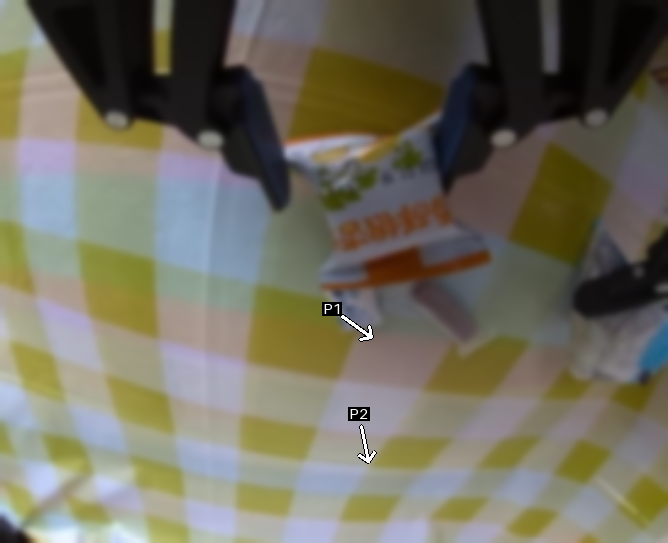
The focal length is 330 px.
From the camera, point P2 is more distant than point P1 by 2.7 inches.
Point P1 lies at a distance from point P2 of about 5.6 inches.
